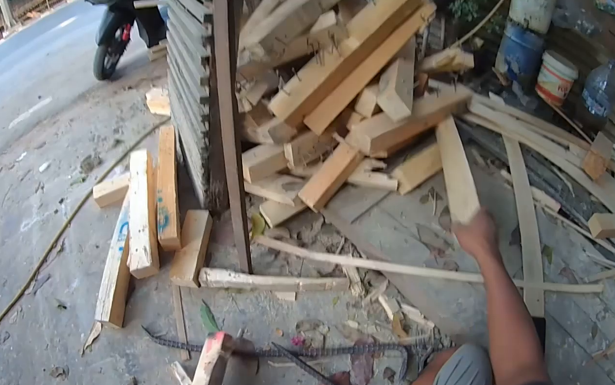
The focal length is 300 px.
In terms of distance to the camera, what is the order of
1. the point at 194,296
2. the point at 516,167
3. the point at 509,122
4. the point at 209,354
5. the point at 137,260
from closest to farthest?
the point at 209,354 → the point at 137,260 → the point at 194,296 → the point at 516,167 → the point at 509,122

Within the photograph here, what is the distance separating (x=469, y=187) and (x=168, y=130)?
1018mm

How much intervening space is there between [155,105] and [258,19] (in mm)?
903

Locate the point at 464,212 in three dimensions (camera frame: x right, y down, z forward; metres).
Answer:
(0.350, 0.046, 0.600)

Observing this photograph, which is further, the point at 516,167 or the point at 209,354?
the point at 516,167

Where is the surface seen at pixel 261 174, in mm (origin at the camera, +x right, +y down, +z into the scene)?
(-130, -51, 839)

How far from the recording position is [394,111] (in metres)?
0.67

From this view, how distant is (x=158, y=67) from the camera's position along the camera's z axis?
1.81 m

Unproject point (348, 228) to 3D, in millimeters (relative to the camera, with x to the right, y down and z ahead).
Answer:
(119, 104, 858)

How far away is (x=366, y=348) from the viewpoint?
27.39 inches

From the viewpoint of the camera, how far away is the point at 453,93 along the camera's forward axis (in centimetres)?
87.8

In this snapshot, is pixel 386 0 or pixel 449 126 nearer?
pixel 386 0

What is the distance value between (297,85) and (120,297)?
76.8 centimetres

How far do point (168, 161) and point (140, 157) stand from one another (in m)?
0.14

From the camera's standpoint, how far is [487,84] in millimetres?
1378

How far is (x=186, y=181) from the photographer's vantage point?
44.31 inches

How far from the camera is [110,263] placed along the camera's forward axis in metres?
0.75

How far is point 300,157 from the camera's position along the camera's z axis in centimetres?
83.6

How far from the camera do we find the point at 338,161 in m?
0.81

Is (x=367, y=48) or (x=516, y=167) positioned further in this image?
(x=516, y=167)

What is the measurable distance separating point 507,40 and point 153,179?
2.09m

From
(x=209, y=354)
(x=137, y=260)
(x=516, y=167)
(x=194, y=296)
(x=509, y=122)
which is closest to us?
(x=209, y=354)

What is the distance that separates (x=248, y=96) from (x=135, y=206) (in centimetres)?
49.1
